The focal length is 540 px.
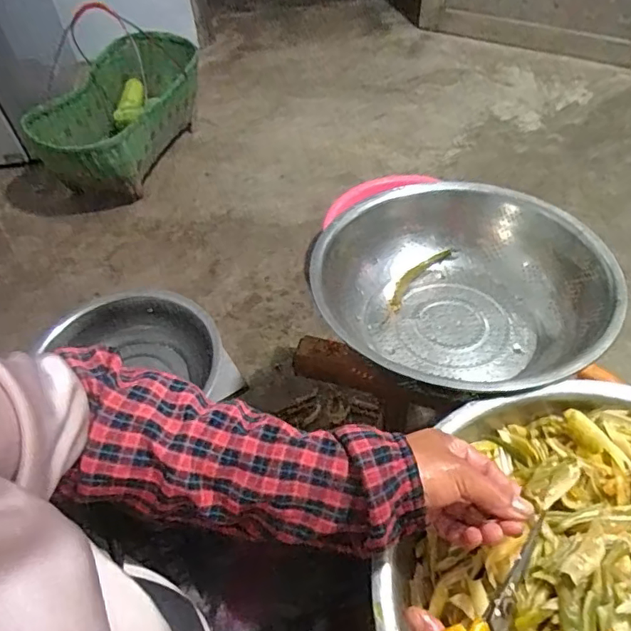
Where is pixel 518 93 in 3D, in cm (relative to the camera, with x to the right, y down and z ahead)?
(64.4, -70.3, 172.9)

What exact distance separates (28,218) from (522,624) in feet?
4.78

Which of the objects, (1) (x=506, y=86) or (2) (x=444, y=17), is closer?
(1) (x=506, y=86)

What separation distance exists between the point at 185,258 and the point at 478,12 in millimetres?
1432

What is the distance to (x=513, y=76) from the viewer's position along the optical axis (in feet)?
5.86

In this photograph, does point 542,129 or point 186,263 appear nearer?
point 186,263

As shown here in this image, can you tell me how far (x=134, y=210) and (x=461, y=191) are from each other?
3.152ft

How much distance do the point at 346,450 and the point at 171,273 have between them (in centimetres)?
100.5

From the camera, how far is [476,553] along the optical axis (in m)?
0.45

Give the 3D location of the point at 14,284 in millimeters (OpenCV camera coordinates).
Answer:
(-730, -75, 1310)

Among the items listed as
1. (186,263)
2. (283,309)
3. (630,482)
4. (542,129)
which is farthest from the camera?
(542,129)

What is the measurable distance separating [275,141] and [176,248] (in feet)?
1.59

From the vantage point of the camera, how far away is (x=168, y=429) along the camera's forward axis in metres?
0.37

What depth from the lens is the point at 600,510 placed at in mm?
446

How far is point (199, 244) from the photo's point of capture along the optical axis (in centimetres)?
132.2

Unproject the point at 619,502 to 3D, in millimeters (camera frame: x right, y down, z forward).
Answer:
(253, 156, 452)

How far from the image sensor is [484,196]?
0.71 meters

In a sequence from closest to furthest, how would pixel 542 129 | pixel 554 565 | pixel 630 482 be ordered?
pixel 554 565, pixel 630 482, pixel 542 129

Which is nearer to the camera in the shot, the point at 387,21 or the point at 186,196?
the point at 186,196

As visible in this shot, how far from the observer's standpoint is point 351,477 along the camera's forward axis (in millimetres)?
356

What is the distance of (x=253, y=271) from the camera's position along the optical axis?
124.5cm

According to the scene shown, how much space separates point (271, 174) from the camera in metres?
1.48

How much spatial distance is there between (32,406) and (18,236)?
4.053ft
